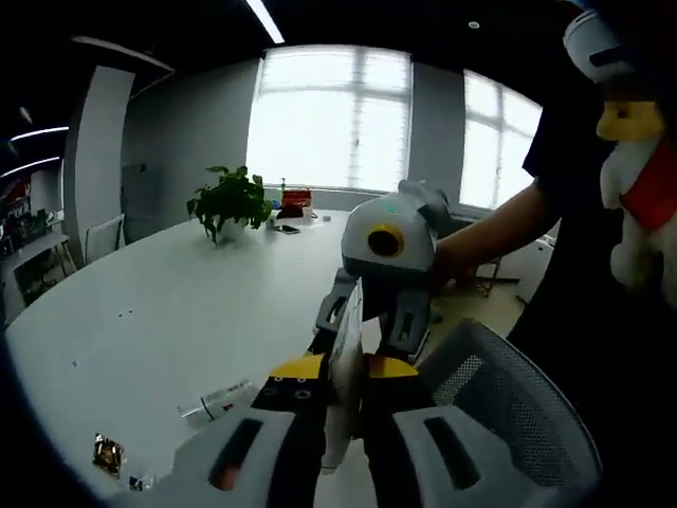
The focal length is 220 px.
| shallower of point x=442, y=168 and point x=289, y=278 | point x=289, y=278 |
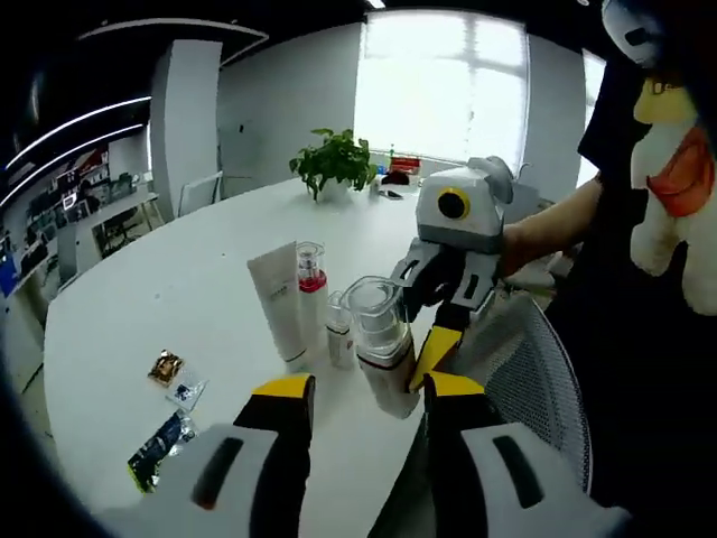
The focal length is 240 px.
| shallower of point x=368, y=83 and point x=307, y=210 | point x=307, y=210 |
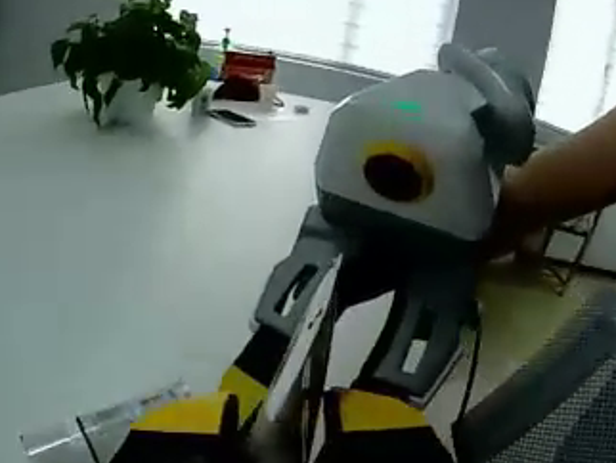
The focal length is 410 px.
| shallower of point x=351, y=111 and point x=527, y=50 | point x=351, y=111 |
